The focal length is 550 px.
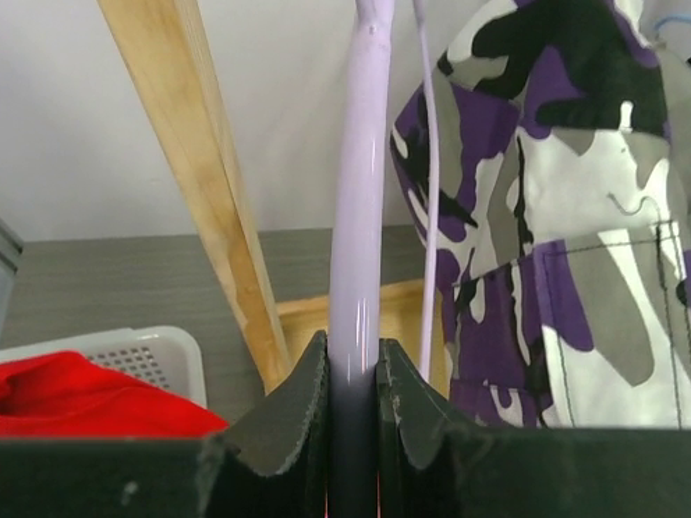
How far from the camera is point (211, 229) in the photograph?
21.0 cm

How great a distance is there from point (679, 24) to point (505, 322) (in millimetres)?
240

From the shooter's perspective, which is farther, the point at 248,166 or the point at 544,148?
the point at 248,166

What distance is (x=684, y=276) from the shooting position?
23.1cm

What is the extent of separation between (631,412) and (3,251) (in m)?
0.706

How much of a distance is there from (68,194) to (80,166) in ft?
0.189

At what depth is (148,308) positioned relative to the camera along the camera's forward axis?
659 millimetres

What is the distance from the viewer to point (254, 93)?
51.9 centimetres

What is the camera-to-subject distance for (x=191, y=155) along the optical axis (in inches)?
6.82

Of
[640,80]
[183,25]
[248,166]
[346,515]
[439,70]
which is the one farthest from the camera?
[248,166]

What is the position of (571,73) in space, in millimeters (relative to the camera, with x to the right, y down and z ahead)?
(115, -94, 274)

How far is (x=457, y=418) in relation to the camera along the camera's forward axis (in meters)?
0.089

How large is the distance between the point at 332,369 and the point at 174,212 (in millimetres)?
590

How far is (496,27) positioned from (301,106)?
26.4 cm

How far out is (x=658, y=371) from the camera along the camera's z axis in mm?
229

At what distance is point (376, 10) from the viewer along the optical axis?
146 mm

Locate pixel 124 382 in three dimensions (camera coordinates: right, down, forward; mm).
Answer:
(-139, 78, 347)

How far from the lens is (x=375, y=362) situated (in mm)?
122

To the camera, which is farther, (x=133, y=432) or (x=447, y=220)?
(x=447, y=220)

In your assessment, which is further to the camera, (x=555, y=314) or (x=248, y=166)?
(x=248, y=166)

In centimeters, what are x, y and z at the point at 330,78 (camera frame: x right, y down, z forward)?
(-1.3, -16.5, 50.8)

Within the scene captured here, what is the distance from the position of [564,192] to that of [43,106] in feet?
1.537

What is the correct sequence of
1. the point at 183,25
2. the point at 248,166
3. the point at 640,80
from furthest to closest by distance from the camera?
the point at 248,166
the point at 640,80
the point at 183,25
